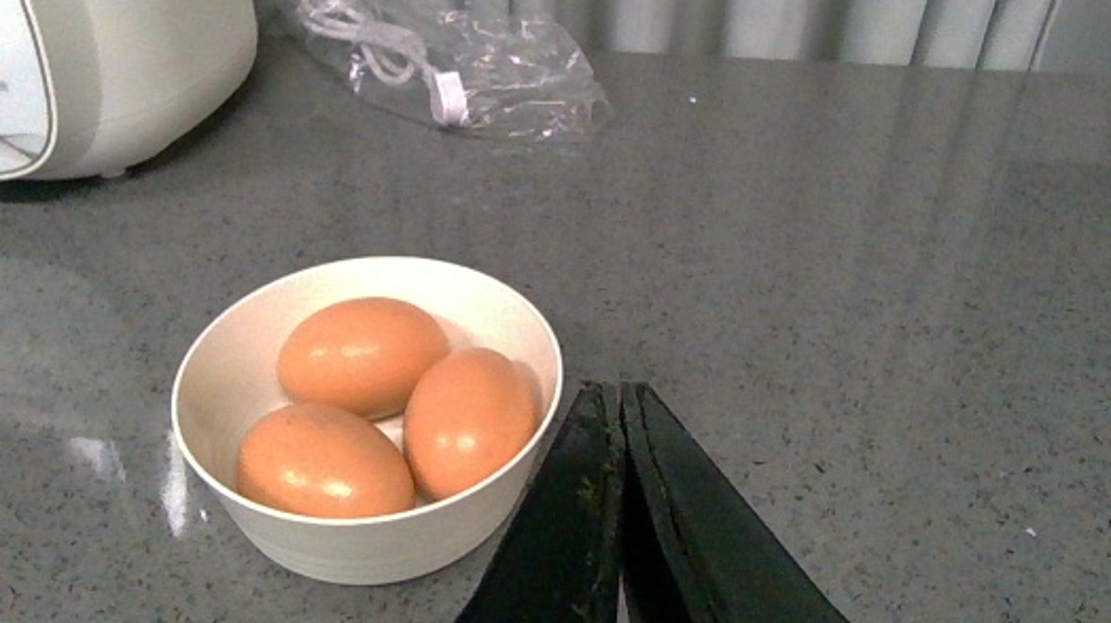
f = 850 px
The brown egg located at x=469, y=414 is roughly 0.044 meters across.
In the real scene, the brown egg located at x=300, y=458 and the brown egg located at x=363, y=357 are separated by 0.049 meters, point to point.
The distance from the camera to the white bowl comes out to 0.275 meters.
